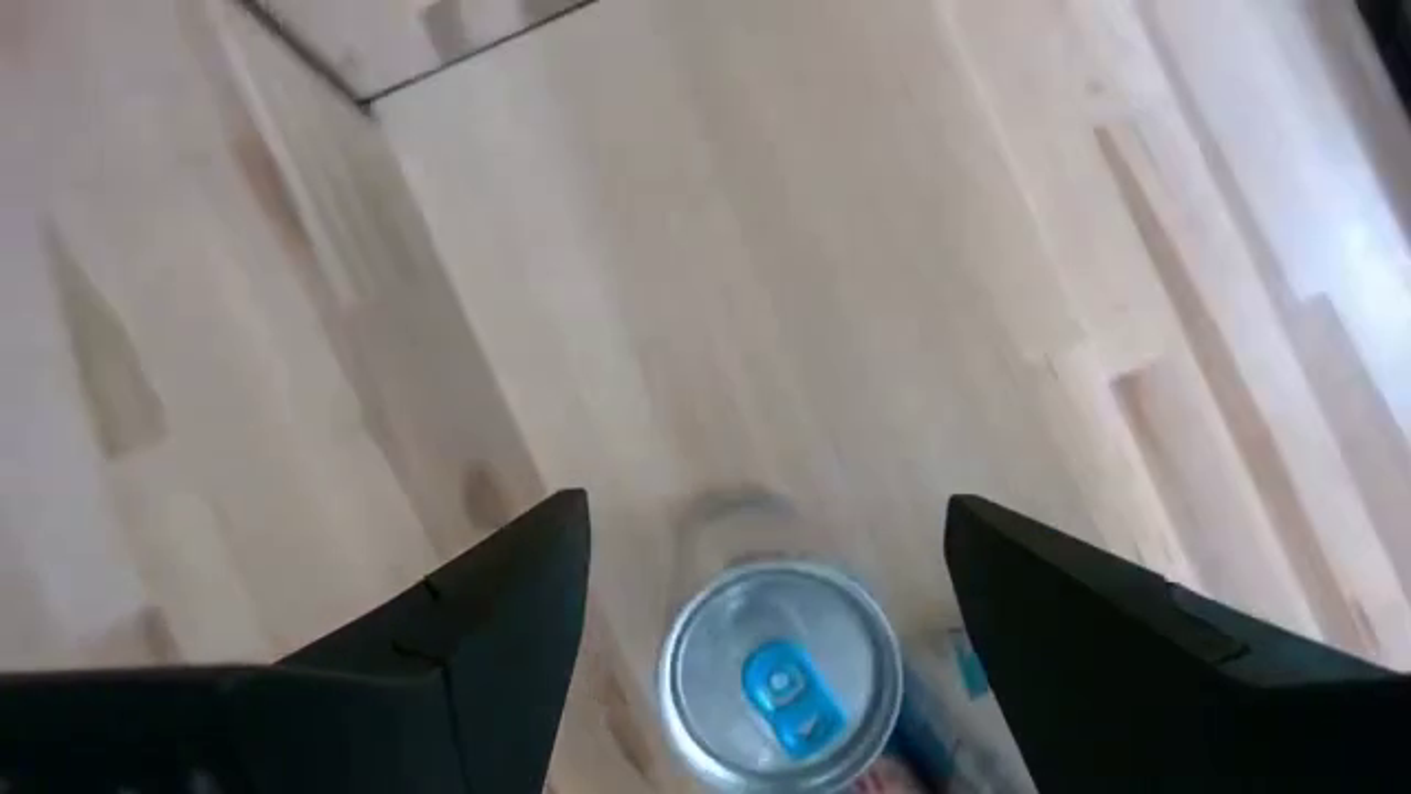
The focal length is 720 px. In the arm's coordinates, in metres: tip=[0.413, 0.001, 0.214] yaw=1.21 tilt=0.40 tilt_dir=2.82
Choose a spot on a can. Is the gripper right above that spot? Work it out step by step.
Can: at (781, 651)
Spot straight below the gripper: (754, 461)
Offset right in the image ≈ 0.002 m
Offset up in the image ≈ -0.034 m
Image right, in the arm's axes = (cos(yaw), sin(yaw)) = (cos(1.21), sin(1.21)) = (0.353, 0.936)
Image up, in the arm's axes = (-sin(yaw), cos(yaw)) = (-0.936, 0.353)
Move = offset right × image right + offset up × image up = 0.002 × (0.353, 0.936) + (-0.034) × (-0.936, 0.353) = (0.033, -0.010) m
New position = tip + move = (0.413, 0.001) + (0.033, -0.010) = (0.446, -0.009) m
Distance to move = √(0.033² + (-0.010)²) = 0.034 m
Lined up (within 0.02 m)? 0.034 ≥ 0.02, so no
